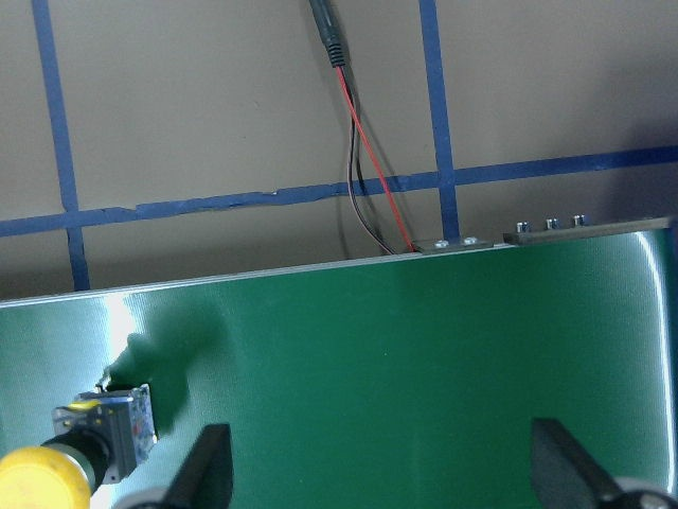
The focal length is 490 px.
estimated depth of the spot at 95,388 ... 0.248 meters
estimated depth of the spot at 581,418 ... 0.244 meters
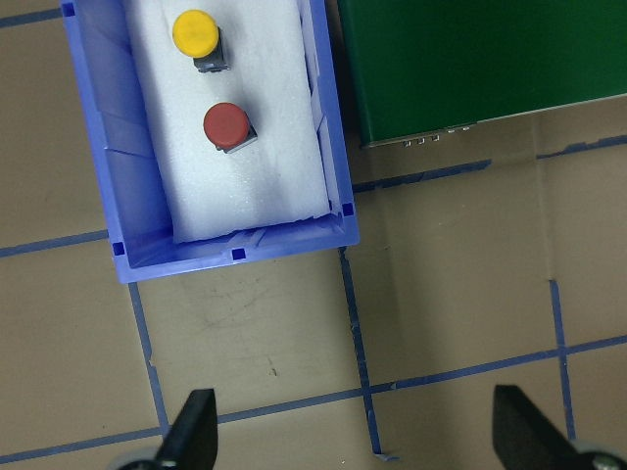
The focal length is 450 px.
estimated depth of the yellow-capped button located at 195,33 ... 0.383 meters
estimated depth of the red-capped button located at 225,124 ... 0.392 meters
